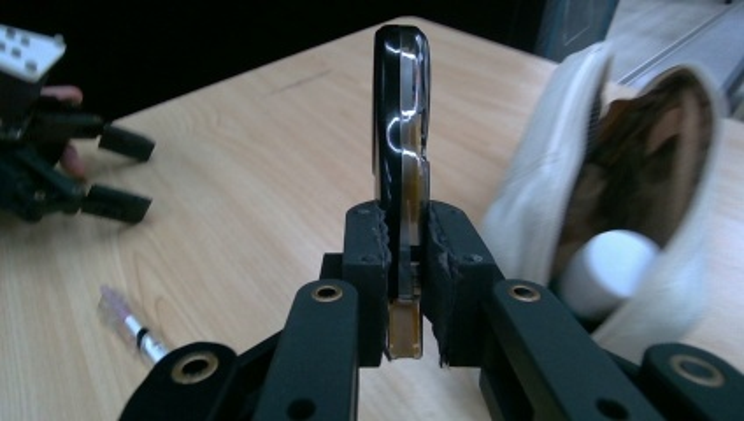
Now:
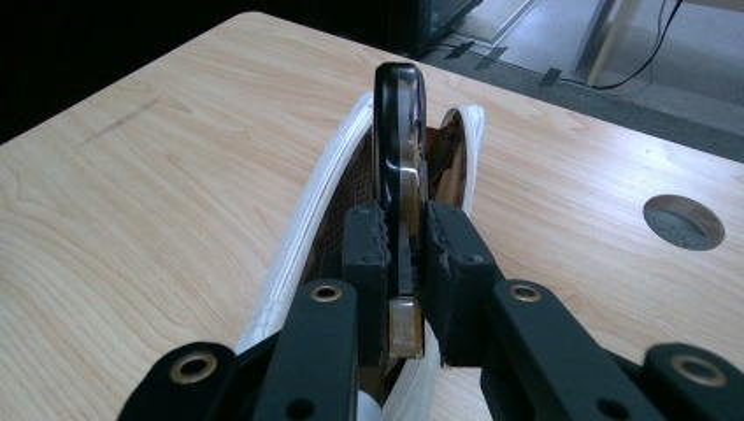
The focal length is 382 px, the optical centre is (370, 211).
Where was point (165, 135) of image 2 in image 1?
[338, 97]
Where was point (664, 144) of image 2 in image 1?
out of view
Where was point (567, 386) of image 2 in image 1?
on the gripper
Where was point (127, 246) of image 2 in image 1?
[308, 170]
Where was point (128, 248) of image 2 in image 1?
[310, 172]
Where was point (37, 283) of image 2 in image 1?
[234, 184]
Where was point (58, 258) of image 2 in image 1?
[251, 170]
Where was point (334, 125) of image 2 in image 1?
[493, 108]
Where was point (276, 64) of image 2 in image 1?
[435, 57]
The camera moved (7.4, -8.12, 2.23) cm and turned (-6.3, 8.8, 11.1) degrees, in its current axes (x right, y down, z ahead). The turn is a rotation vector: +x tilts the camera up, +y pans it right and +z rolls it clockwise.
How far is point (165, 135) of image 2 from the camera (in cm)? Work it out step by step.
In image 1: (338, 97)
Lens distortion: small
With the camera's turn undone = (338, 97) rotated by (6.3, -8.8, -11.1) degrees = (248, 60)
Shift in x = 248 - 165 = 83 px
Pixels from centre = 248 - 370 = -122 px
Depth = (focal length × move right - pixels from centre × move ahead) / shift = (382 × 7.4 - (-122) × 2.23) / 83 = (2826.8 - (-272.06)) / 83 = 3098.86 / 83 = 37.3 cm
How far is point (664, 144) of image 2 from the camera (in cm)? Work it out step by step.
In image 1: out of view, so can't triangulate
Depth by eye ≈ 31.9 cm
